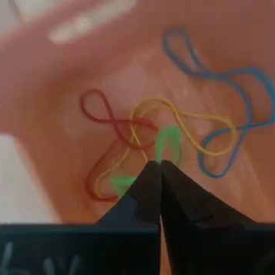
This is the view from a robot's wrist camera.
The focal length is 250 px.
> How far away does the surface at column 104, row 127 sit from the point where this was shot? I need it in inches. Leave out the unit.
7
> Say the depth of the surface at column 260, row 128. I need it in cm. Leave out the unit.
16
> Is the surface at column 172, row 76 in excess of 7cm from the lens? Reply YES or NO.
YES
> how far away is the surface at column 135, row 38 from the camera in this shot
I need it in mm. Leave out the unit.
158
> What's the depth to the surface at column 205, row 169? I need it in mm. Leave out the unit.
180
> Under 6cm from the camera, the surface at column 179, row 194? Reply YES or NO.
NO
